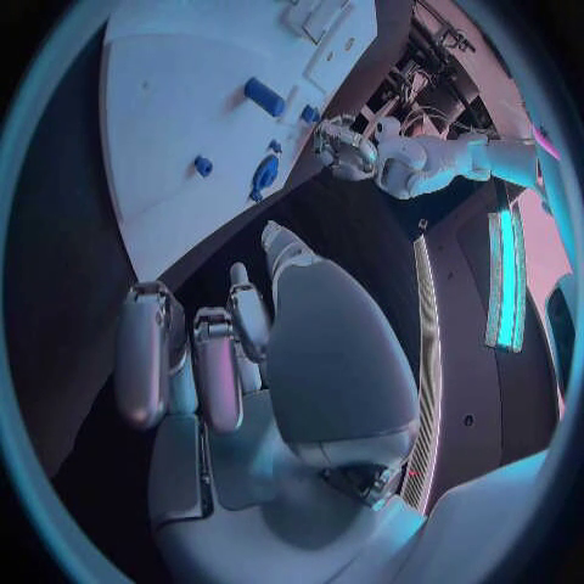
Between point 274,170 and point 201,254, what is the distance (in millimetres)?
188

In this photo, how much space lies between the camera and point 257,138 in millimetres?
183

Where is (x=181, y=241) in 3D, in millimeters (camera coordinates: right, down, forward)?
(-146, -55, 195)

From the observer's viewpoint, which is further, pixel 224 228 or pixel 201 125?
pixel 224 228

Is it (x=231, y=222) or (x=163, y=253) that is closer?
(x=163, y=253)

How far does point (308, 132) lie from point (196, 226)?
290mm

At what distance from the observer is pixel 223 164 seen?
166mm

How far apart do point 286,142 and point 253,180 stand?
89 millimetres

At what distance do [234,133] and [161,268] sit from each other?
0.546ft

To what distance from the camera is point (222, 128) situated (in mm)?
123

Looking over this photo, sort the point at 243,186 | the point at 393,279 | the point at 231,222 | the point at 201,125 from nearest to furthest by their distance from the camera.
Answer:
the point at 201,125
the point at 243,186
the point at 231,222
the point at 393,279

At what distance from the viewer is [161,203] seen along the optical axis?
120 millimetres

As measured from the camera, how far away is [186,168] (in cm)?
12.1

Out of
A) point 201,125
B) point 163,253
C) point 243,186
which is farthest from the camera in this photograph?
point 243,186

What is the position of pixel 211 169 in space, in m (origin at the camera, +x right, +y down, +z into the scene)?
(-0.072, -0.092, 0.129)

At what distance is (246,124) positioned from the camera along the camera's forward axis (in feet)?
0.481

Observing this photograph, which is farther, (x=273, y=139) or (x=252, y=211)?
(x=252, y=211)

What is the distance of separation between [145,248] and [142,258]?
0.012 m

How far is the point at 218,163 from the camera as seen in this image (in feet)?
0.514

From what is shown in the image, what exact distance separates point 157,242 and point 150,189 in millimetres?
65

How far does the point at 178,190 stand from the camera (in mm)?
130

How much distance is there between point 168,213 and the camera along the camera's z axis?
0.452 feet

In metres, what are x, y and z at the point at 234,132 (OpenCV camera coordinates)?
(-0.058, -0.139, 0.141)
